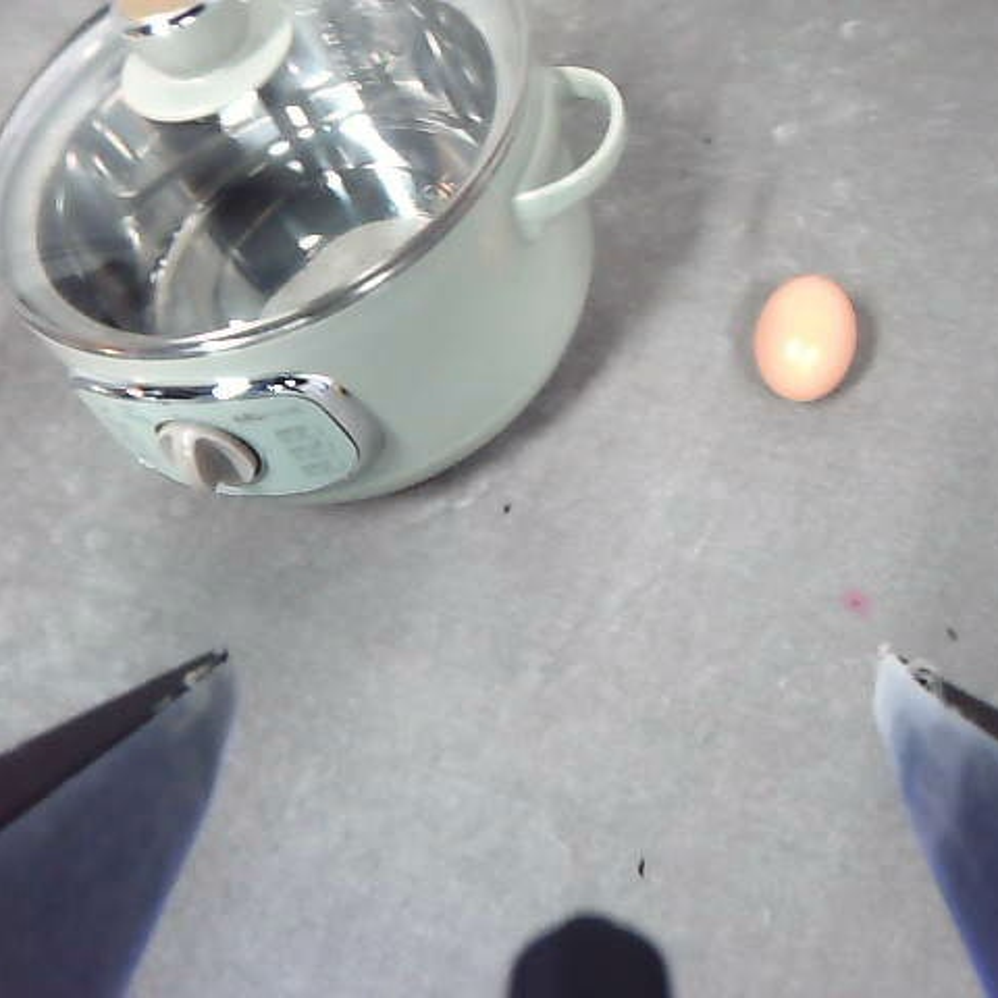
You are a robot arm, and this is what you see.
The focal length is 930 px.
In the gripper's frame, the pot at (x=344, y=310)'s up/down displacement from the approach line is 1.4 cm up.
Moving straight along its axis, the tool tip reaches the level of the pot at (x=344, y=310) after 21.3 cm.
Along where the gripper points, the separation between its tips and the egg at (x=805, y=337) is 27.8 cm.
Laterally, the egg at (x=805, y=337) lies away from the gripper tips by 9.7 cm to the right.
